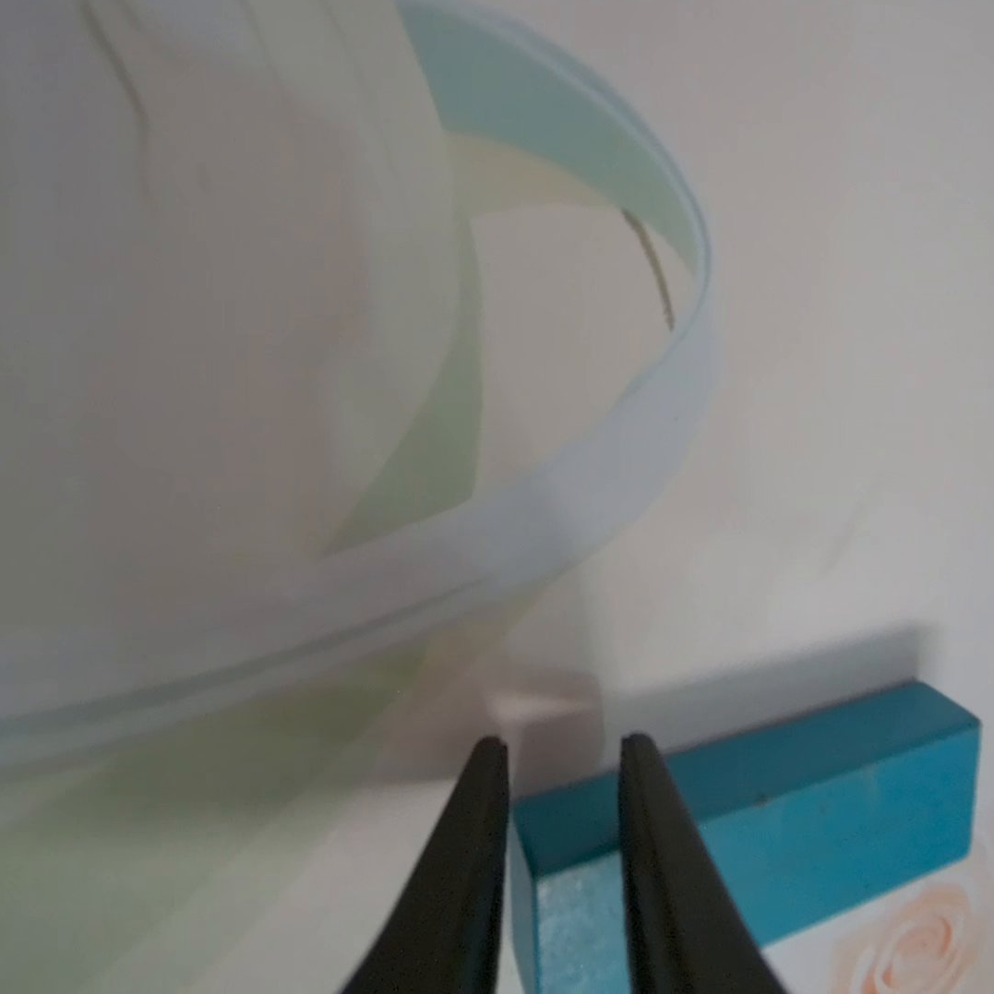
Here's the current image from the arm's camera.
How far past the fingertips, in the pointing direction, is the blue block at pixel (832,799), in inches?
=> 0.3 in
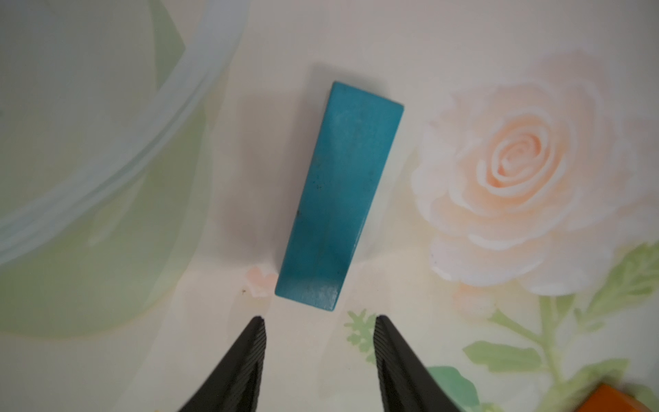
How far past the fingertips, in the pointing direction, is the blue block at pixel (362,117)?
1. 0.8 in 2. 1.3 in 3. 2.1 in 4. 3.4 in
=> 2.
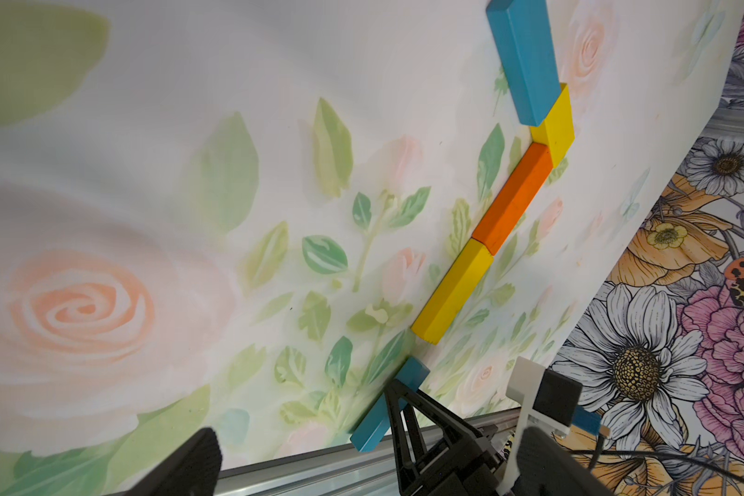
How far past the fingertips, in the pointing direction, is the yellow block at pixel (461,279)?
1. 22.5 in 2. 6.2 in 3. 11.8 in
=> 2.
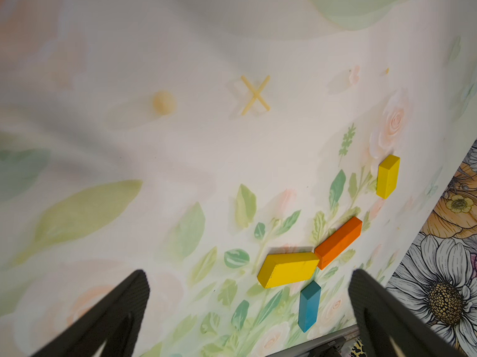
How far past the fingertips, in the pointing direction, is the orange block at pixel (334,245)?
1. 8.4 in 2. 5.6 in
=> 2.
